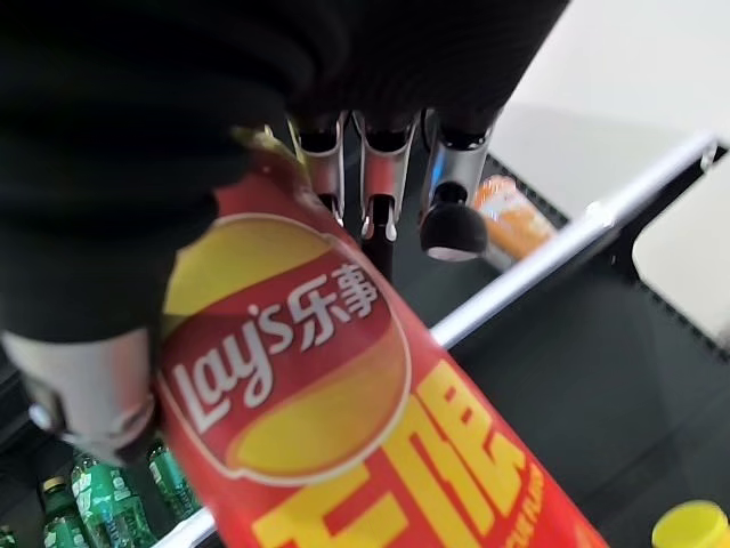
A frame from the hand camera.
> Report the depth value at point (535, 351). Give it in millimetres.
~500 mm
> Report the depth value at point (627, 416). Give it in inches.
~18.0 in
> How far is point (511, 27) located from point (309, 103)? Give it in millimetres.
~39 mm
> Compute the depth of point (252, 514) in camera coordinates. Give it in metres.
~0.065 m
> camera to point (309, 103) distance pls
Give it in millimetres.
~77 mm
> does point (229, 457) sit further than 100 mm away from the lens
no
